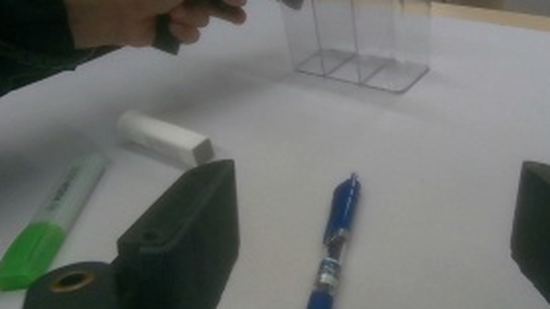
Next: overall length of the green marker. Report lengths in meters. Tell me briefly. 0.114 m or so.
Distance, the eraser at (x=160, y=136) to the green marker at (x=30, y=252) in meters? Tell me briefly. About 0.113 m.
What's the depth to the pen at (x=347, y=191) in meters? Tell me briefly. Looks like 0.264 m.
